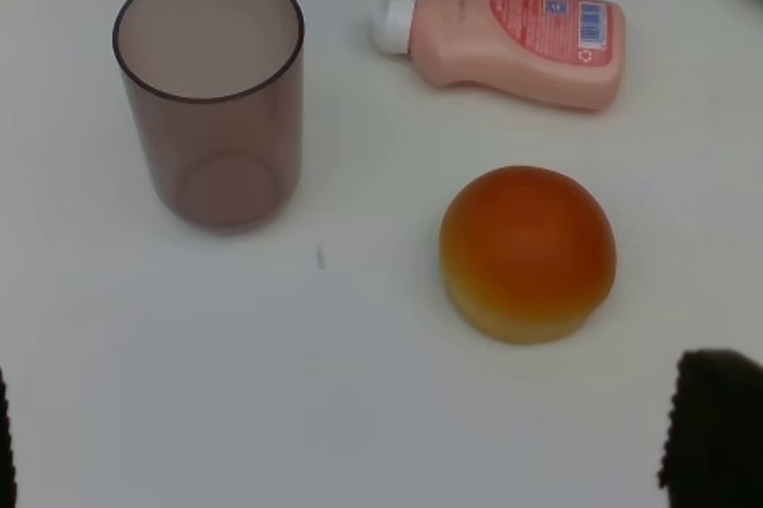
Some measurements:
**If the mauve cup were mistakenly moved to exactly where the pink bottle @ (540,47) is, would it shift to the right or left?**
right

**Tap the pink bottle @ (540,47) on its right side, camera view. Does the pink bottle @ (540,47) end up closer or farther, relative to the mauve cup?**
closer

